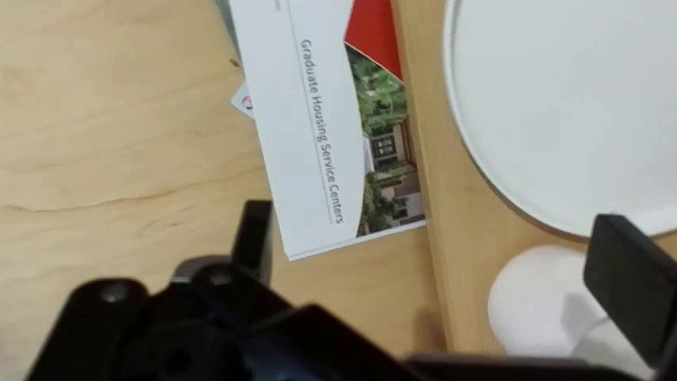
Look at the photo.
1. Tell me how far into the scene the mug at column 533, row 304 sits, measured from the camera.
Around 14.1 inches.
2. Along the viewing direction, how far away is pixel column 19, row 184?
Around 13.8 inches.
3. Depth reading at pixel column 104, row 73?
Around 13.5 inches.
